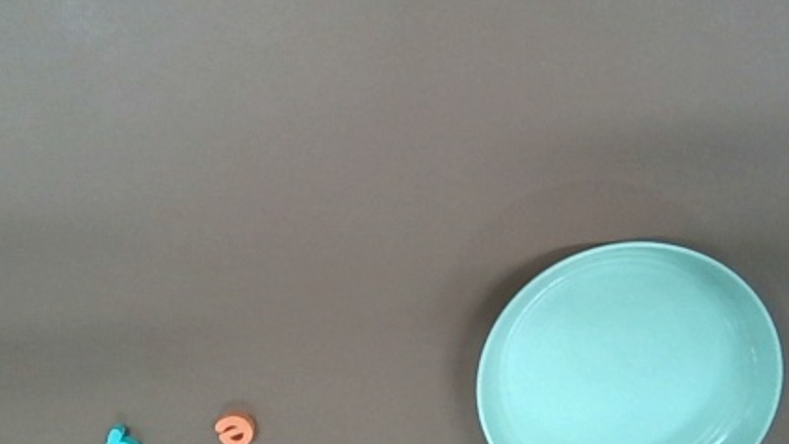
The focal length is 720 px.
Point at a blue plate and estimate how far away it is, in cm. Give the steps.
Pixel: (630, 366)
Edge pixels: (482, 349), (776, 406)
Size in the image = √((776 − 482)² + (406 − 349)²) = 299 px
Real size ≈ 19.7 cm
Distance from the camera = focal length × real size / size in the image = 720 × 19.7 / 299 = 47.4 cm
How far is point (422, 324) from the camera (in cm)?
48.6
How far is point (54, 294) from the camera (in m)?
0.49
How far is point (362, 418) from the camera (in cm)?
50.5
